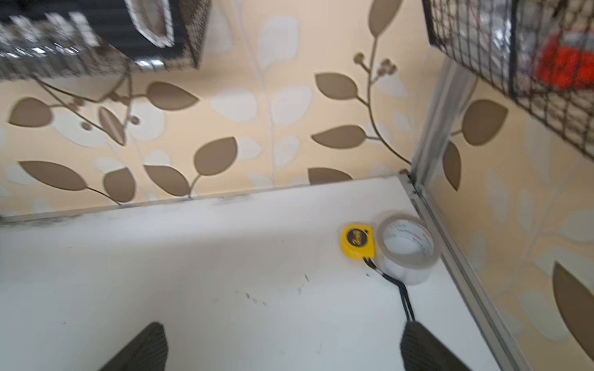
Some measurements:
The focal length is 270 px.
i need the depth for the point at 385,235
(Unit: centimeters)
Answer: Its depth is about 44.8 cm.
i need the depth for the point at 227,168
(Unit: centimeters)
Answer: Its depth is about 57.1 cm.
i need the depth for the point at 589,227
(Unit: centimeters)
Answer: Its depth is about 28.1 cm.
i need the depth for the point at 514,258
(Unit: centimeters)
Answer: Its depth is about 37.1 cm.
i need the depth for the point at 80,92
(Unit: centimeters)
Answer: Its depth is about 41.4 cm.
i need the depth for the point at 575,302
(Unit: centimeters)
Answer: Its depth is about 30.5 cm.
